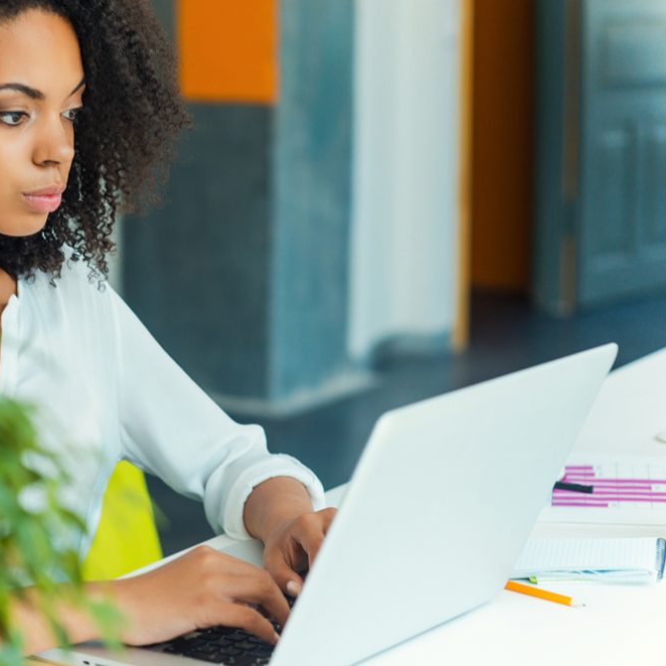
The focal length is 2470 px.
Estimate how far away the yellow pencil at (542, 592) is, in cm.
232.3
